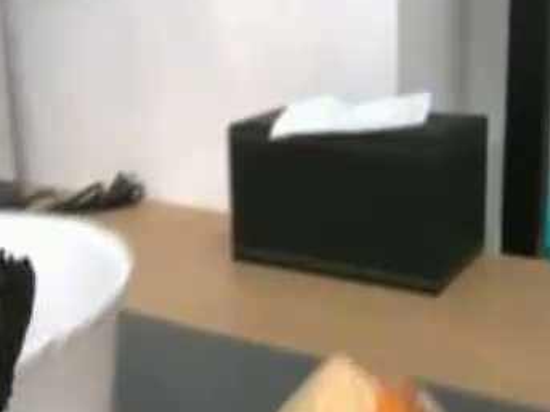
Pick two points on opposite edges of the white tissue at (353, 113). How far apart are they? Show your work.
Real size ≈ 13.0 cm
Edge pixels: (277, 119), (430, 108)
Size in the image = sqrt((430 - 277)^2 + (119 - 108)^2) = 153 px
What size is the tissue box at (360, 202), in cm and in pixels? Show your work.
Real size ≈ 22.3 cm
Edge pixels: (231, 201), (484, 203)
Size in the image = sqrt((484 - 231)^2 + (203 - 201)^2) = 253 px
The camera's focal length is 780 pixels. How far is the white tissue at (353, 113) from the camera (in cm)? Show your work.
Depth = focal length * real size / size in the image = 780 * 13.0 / 153 = 66.3 cm
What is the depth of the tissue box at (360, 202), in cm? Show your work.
Depth = focal length * real size / size in the image = 780 * 22.3 / 253 = 68.8 cm
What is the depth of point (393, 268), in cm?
64.5
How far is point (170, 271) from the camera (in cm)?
70.3
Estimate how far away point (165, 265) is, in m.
0.721
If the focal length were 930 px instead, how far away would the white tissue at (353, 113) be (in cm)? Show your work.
Depth = focal length * real size / size in the image = 930 * 13.0 / 153 = 79.0 cm
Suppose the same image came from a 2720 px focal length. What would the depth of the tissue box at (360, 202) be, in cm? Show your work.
Depth = focal length * real size / size in the image = 2720 * 22.3 / 253 = 239.7 cm
